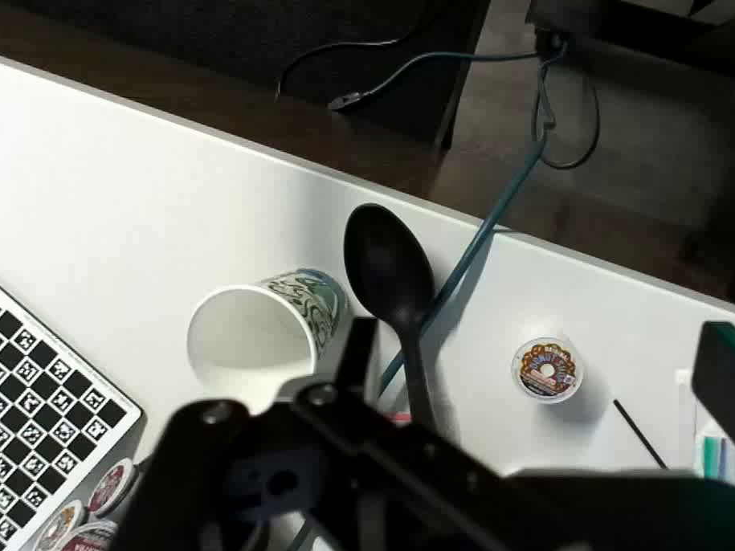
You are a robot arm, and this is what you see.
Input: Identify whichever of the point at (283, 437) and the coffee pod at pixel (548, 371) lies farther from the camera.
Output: The coffee pod at pixel (548, 371) is farther.
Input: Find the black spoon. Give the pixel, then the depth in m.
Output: (389, 268), 0.417 metres
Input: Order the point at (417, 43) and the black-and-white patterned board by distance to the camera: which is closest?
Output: The black-and-white patterned board is closer to the camera.
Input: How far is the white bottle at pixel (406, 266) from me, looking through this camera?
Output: I'd need a view that shows the white bottle, and this one doesn't.
